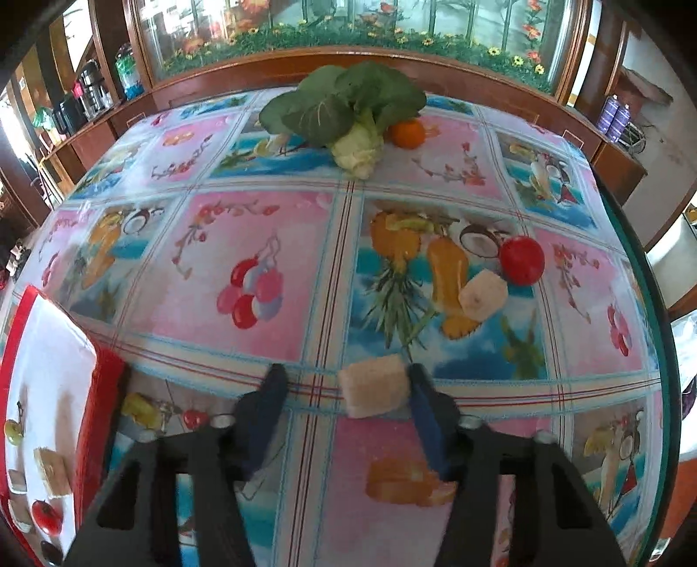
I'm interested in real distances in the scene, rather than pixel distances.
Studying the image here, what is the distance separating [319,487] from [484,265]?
6.23 inches

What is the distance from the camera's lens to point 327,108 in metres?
0.16

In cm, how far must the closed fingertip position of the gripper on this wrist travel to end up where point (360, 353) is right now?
1.2

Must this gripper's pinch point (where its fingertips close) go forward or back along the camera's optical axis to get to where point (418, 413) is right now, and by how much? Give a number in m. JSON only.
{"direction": "back", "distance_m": 0.034}

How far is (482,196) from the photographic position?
190mm

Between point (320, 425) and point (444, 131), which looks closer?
point (320, 425)

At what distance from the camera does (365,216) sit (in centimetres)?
17.4

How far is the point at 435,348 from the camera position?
131mm

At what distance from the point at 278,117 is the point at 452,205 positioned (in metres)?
0.16

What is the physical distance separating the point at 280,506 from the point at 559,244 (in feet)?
0.87

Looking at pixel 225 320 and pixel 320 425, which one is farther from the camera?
pixel 225 320

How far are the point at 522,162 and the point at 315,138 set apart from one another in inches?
8.76

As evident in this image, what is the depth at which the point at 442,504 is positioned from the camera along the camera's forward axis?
0.305 ft

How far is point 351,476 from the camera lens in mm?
102

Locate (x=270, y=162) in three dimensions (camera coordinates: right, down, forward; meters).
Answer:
(-0.065, -0.122, 0.208)

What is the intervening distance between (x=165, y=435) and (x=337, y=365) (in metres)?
0.10

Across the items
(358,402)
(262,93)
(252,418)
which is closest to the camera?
(252,418)

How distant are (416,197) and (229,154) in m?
0.18

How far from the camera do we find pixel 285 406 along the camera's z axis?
11.7 centimetres

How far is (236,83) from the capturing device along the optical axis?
0.74m

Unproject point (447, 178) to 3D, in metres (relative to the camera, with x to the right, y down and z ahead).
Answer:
(0.087, -0.104, 0.199)

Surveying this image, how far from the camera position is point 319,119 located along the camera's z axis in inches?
6.54

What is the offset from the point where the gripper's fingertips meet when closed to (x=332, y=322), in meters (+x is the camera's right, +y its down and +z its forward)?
(-0.006, -0.023, 0.007)

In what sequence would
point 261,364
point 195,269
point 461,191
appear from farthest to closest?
point 461,191 > point 195,269 > point 261,364

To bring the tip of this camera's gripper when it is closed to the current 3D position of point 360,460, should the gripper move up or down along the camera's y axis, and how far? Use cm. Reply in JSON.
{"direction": "down", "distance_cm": 3.7}

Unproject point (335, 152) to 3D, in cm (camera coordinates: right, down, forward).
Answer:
(-0.7, -11.3, 18.3)

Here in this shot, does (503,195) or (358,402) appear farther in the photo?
(503,195)
